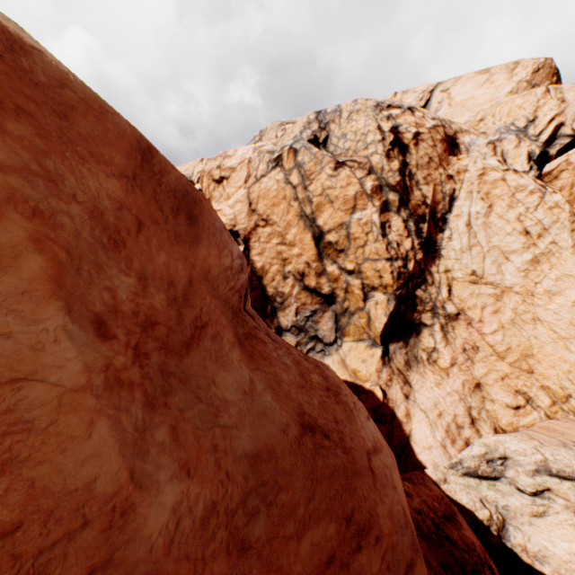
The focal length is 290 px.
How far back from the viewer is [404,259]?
727 inches

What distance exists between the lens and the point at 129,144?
7.36 feet

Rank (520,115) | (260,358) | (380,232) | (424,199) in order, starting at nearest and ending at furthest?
(260,358) → (380,232) → (424,199) → (520,115)

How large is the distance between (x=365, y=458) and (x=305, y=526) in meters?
1.48

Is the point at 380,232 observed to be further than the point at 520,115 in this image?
No

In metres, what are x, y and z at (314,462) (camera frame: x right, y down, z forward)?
(0.25, 1.67, 2.75)

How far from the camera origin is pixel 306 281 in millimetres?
20812

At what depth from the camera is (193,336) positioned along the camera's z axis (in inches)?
99.4

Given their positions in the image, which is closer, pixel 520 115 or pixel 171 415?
pixel 171 415

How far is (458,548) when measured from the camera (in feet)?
31.4

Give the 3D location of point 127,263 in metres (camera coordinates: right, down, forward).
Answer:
(-1.06, -0.16, 1.91)

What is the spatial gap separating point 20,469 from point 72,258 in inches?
35.7

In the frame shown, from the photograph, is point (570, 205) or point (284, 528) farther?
point (570, 205)

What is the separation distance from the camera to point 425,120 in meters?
20.9

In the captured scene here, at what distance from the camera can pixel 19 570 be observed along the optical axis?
108 cm

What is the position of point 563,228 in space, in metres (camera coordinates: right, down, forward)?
(18.47, -3.93, 19.22)

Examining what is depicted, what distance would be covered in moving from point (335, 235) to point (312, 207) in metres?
2.59

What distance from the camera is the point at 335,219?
759 inches

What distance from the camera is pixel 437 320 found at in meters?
18.7

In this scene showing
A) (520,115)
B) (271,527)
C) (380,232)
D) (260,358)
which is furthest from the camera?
(520,115)

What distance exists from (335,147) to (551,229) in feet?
51.3

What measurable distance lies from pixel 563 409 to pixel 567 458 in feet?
17.9

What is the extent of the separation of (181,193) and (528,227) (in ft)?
80.2
